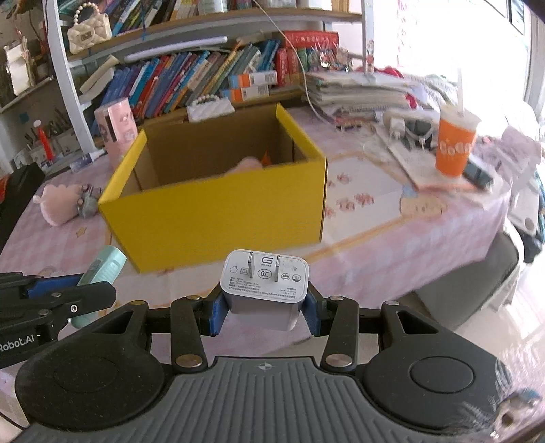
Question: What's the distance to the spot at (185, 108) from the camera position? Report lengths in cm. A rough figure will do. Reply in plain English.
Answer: The z-distance from the camera to the spot at (185, 108) is 72 cm.

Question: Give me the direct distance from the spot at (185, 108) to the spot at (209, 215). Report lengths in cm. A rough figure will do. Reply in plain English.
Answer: The distance of the spot at (185, 108) from the spot at (209, 215) is about 62 cm.

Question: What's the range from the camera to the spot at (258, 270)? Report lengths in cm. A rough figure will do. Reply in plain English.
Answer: The spot at (258, 270) appears at a camera distance of 11 cm.

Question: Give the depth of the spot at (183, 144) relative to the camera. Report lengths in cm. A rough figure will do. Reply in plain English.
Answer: The spot at (183, 144) lies at roughly 41 cm from the camera.

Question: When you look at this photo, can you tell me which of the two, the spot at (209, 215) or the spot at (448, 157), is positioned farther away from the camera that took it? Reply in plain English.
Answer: Checking the spot at (209, 215) against the spot at (448, 157), the farther from the camera turns out to be the spot at (448, 157).

